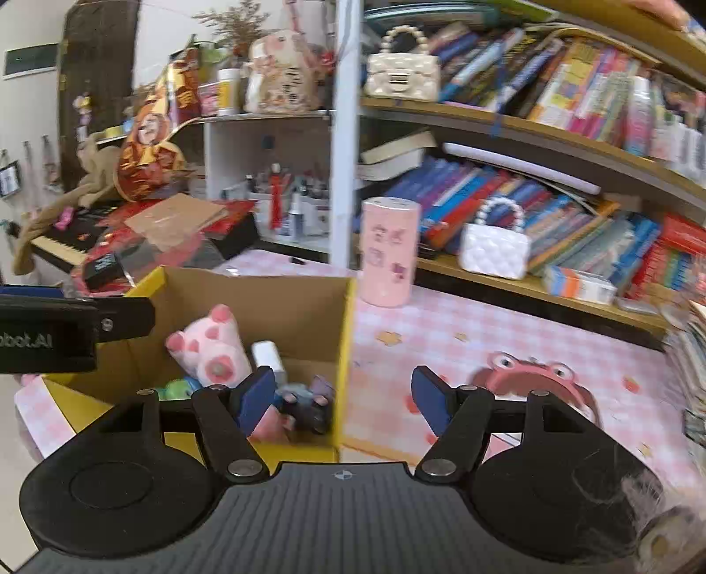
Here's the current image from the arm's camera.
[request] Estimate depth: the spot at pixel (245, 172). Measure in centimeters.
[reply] 89.8 centimeters
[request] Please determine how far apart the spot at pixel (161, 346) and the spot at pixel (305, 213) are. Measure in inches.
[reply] 19.6 inches
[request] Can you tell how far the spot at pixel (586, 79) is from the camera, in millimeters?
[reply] 377 millimeters
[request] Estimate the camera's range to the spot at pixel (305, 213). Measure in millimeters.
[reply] 764 millimeters
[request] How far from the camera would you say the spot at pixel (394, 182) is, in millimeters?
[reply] 640 millimeters
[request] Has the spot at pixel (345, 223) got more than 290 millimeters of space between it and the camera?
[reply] yes
